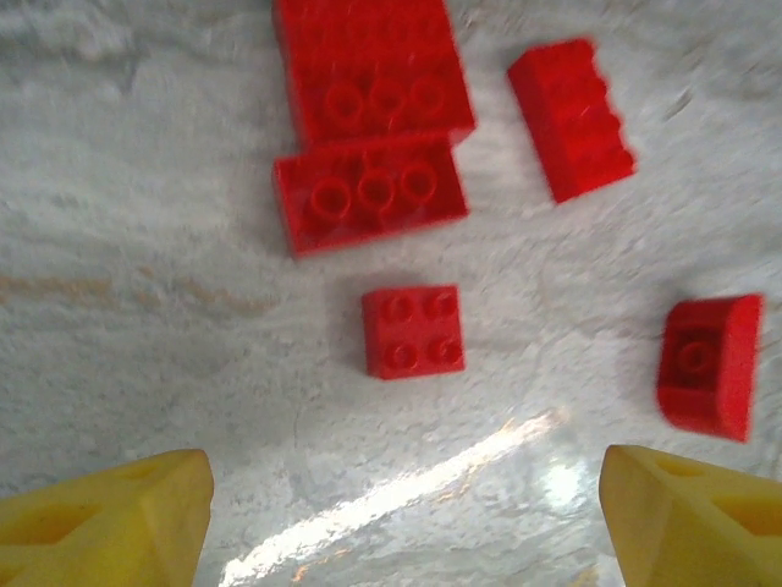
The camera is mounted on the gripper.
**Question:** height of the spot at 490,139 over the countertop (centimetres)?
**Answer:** roughly 0.0 centimetres

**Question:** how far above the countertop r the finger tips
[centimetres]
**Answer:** roughly 8.6 centimetres

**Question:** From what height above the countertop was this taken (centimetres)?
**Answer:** roughly 17.8 centimetres

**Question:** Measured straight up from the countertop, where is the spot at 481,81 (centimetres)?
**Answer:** roughly 0.0 centimetres

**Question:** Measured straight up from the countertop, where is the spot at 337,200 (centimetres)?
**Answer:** roughly 2.0 centimetres

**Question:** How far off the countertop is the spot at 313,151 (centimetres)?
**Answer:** roughly 2.2 centimetres

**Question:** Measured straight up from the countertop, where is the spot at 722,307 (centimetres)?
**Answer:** roughly 2.8 centimetres

